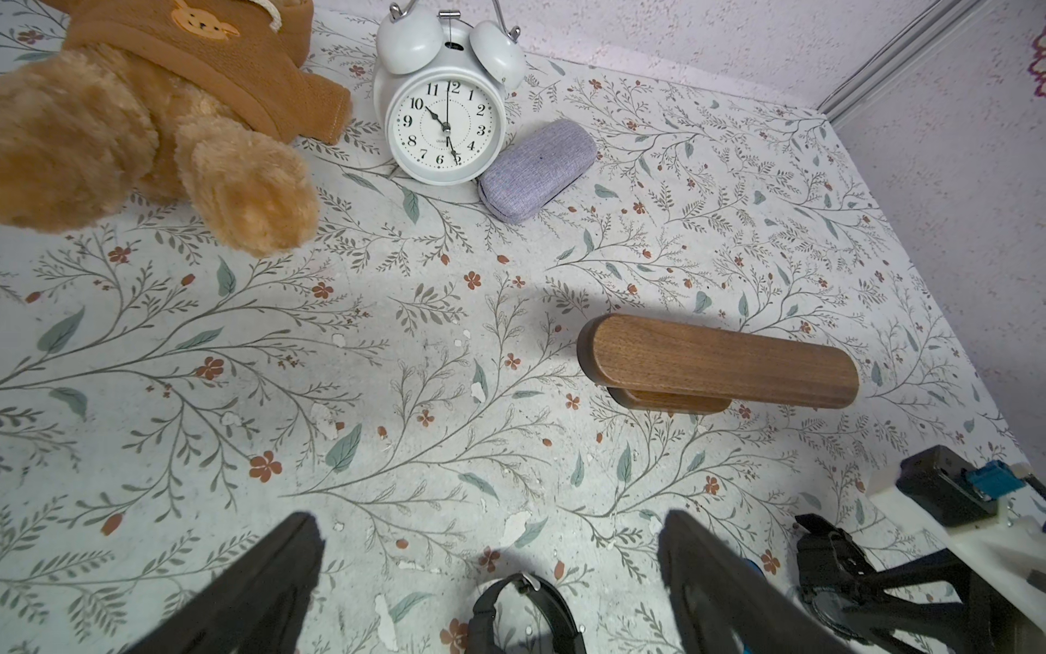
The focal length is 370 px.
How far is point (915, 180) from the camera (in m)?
0.583
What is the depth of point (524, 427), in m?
0.293
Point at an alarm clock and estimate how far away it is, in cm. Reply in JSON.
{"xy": [448, 66], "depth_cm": 25.5}
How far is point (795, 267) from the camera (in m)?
0.457
